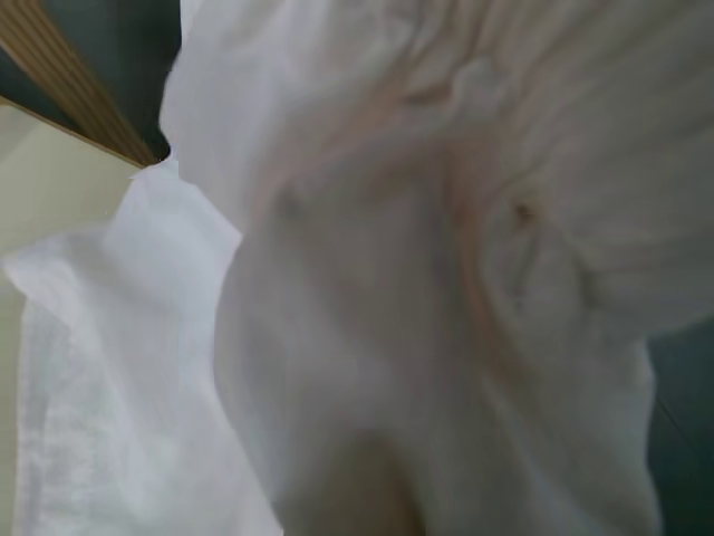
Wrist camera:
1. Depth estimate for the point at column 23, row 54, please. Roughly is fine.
Roughly 37 centimeters.
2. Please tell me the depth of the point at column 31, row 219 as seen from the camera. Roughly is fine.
Roughly 29 centimeters.
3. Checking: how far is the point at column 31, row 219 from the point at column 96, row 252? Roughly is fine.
Roughly 10 centimeters.
